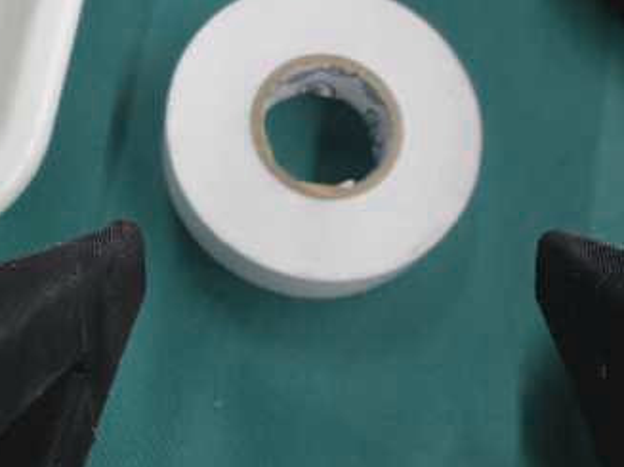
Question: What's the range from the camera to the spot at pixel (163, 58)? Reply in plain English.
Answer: Seen from the camera, the spot at pixel (163, 58) lies at a depth of 30 cm.

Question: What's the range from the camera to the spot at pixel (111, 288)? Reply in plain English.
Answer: Seen from the camera, the spot at pixel (111, 288) lies at a depth of 15 cm.

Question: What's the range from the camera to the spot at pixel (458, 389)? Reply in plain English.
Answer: Seen from the camera, the spot at pixel (458, 389) lies at a depth of 29 cm.

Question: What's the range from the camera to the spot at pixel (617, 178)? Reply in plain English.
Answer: Seen from the camera, the spot at pixel (617, 178) lies at a depth of 31 cm.

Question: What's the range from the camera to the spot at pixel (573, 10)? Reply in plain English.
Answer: Seen from the camera, the spot at pixel (573, 10) lies at a depth of 32 cm.

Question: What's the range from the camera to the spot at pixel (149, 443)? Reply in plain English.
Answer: Seen from the camera, the spot at pixel (149, 443) lies at a depth of 27 cm.

